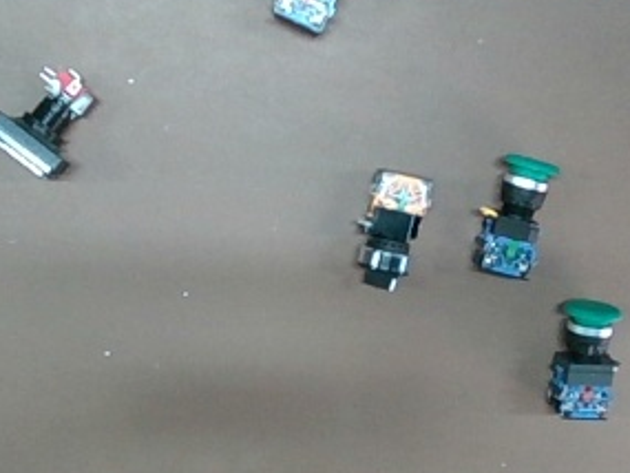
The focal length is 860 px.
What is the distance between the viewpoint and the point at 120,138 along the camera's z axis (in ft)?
1.822

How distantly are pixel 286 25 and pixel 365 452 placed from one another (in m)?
0.295

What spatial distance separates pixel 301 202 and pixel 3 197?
0.196 m

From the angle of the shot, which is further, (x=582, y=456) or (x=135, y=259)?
(x=582, y=456)

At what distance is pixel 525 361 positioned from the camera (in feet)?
1.961

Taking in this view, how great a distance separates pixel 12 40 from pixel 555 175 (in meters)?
0.367

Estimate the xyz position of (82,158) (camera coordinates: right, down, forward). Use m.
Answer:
(-0.152, -0.051, 0.555)

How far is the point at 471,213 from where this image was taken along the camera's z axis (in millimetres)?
580

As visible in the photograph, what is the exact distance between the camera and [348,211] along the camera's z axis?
22.57 inches

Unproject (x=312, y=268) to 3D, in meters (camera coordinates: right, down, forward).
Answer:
(-0.002, 0.022, 0.577)

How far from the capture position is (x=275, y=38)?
55.5 centimetres

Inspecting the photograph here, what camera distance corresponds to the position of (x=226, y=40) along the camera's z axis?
1.812 ft

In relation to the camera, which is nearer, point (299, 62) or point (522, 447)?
point (299, 62)

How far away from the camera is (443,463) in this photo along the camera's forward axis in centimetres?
60.3

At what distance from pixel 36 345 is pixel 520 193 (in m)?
0.336

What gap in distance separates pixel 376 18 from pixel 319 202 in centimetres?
12.5

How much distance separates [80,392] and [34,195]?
13.7 centimetres

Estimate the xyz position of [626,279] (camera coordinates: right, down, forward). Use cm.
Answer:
(21.5, 3.0, 59.5)

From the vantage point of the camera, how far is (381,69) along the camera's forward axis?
56.3 cm

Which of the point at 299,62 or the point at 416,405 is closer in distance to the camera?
the point at 299,62

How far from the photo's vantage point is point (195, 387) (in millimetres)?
582
